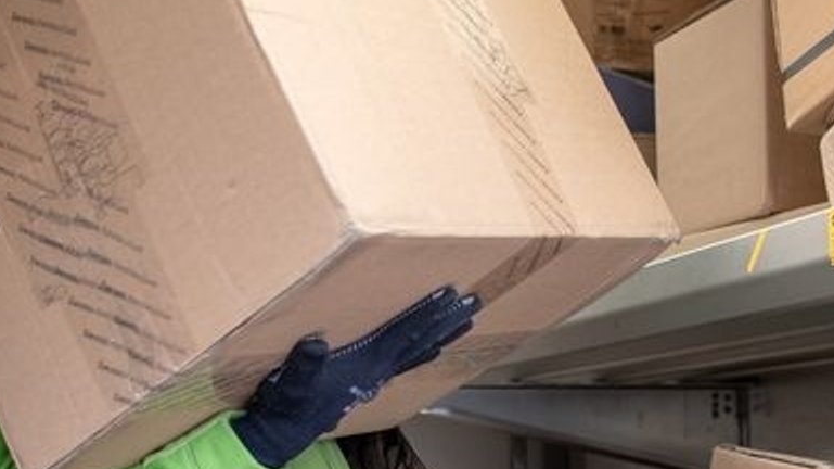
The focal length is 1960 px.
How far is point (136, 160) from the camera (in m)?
1.548
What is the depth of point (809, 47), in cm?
192.5
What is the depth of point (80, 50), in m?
1.588
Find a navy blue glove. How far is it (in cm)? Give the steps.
Location: (346, 377)
Endpoints: (242, 439), (475, 296)
Apparent span = √((475 - 242)² + (439 - 296)²) = 273 px
Physical span ≈ 23.5 cm
Depth = focal length · physical span / apparent span = 1960 · 23.5 / 273 = 168.7 cm
